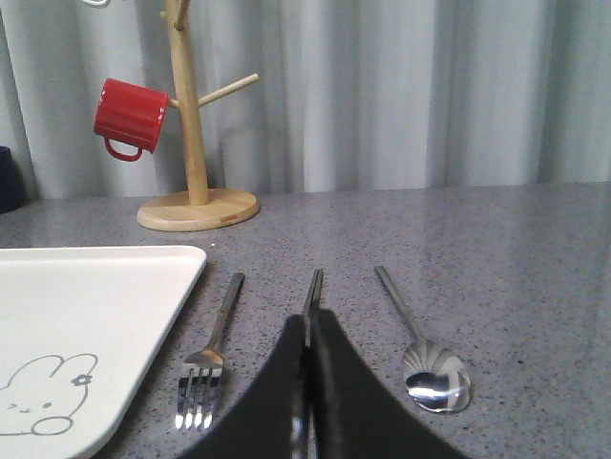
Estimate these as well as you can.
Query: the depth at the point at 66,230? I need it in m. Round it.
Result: 0.54 m
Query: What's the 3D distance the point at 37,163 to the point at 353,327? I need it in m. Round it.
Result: 0.55 m
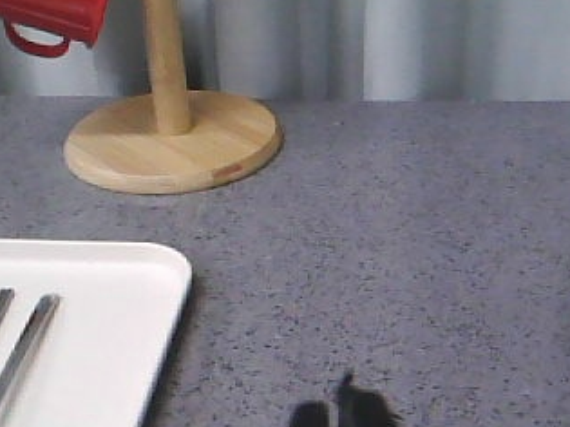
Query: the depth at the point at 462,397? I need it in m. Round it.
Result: 0.40 m
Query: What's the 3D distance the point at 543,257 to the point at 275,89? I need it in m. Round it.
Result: 0.28 m
